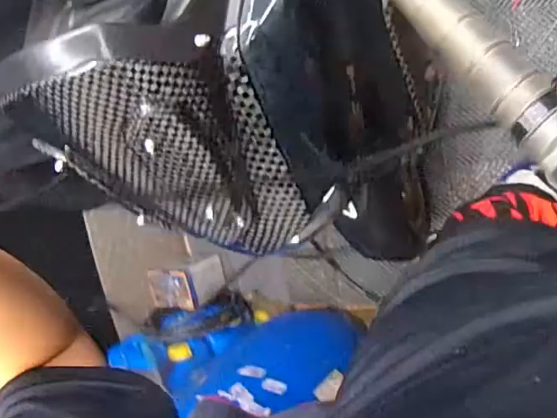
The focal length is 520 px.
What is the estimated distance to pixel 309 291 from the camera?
5.549ft

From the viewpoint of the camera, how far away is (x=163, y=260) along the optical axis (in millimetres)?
1813

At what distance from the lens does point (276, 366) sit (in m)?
1.341

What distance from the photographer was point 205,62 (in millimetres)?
454

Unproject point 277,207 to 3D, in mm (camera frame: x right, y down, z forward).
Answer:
(-1, -2, 631)

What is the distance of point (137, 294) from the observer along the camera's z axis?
1.707 meters

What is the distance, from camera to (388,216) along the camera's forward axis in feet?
3.291

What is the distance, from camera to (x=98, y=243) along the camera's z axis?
1.608 metres

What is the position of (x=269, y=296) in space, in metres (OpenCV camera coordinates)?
(-0.038, 0.297, 1.760)

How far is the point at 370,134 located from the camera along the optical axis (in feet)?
2.148

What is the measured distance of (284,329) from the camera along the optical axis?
61.89 inches
